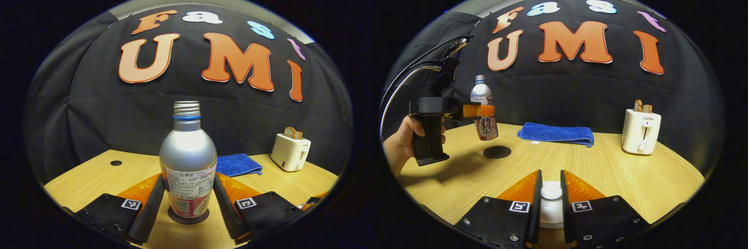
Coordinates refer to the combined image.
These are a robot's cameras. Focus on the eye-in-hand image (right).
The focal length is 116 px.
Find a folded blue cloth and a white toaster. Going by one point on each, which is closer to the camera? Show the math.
Folded blue cloth: pixel (556, 134), depth ≈ 48.8 cm
White toaster: pixel (641, 130), depth ≈ 28.3 cm
Comparison: 28.3 < 48.8
Closer: white toaster
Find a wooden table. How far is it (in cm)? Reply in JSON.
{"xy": [606, 173], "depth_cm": 24.0}
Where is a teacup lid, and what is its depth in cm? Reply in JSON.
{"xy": [551, 200], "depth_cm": 9.0}
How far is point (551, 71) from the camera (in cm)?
52.1
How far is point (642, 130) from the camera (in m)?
0.28
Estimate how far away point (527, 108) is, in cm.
63.0
